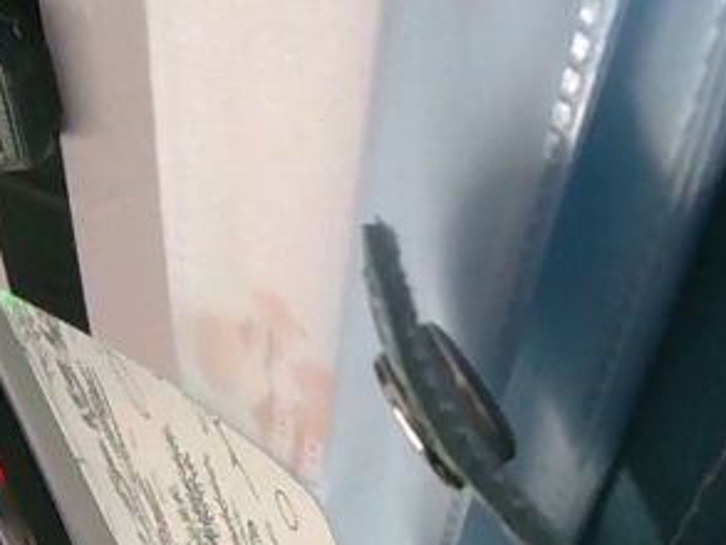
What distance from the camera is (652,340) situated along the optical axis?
0.209 ft

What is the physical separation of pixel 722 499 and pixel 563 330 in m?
0.015

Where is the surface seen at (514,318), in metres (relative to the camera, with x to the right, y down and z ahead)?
(0.010, 0.003, 0.071)

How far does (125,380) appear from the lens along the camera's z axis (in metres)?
0.220

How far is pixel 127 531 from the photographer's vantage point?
26.9 centimetres

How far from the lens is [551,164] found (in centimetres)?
6.3

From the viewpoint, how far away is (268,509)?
0.165 meters

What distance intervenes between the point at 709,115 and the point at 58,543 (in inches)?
12.62

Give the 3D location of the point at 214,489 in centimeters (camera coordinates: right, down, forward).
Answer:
(-2.5, 3.8, 18.8)

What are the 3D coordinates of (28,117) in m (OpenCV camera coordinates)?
(-0.032, -0.015, 0.107)

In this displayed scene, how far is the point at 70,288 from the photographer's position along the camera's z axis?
13.2cm

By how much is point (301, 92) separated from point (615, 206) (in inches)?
1.27

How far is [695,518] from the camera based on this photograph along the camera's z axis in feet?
0.222

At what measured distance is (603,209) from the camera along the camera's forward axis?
61 millimetres

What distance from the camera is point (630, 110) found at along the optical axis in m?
0.056

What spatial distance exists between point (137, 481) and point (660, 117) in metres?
0.203
